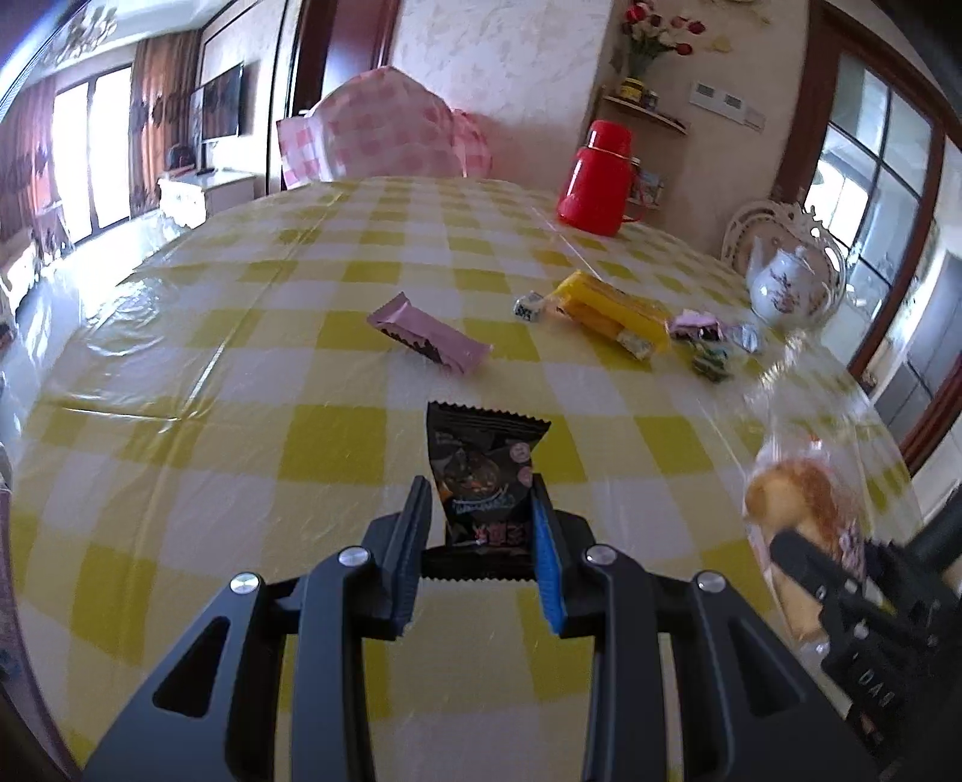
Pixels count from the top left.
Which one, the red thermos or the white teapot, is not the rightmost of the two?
the red thermos
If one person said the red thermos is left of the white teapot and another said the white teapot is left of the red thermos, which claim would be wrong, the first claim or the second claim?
the second claim
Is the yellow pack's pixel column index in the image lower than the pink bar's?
no
